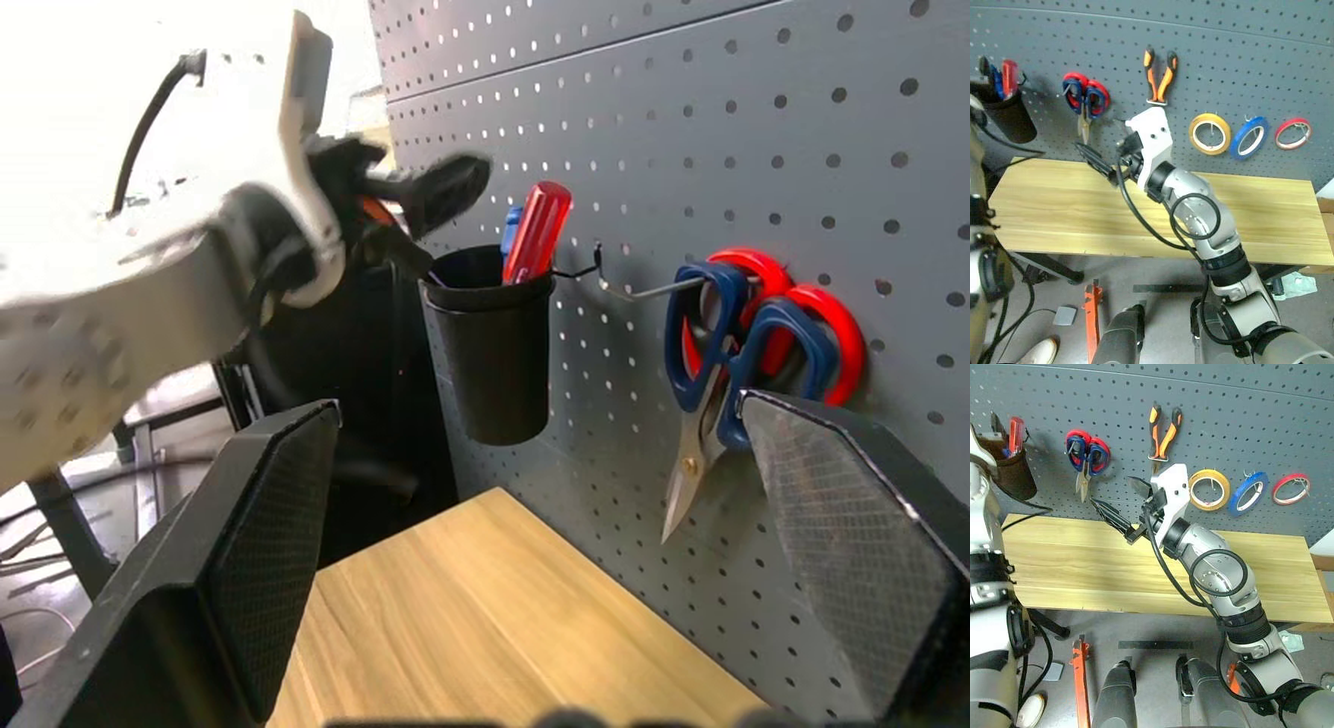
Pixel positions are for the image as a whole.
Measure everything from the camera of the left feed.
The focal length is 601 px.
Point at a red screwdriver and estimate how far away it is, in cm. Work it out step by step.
Location: (540, 228)
Opposite edges: (521, 283), (555, 182)
Span in the image = √((555 - 521)² + (283 - 182)²) = 107 px
Real span ≈ 5.9 cm
Distance = focal length · real span / span in the image = 601 · 5.9 / 107 = 33.1 cm
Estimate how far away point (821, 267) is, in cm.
24.8
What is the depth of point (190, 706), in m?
0.064
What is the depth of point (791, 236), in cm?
25.5
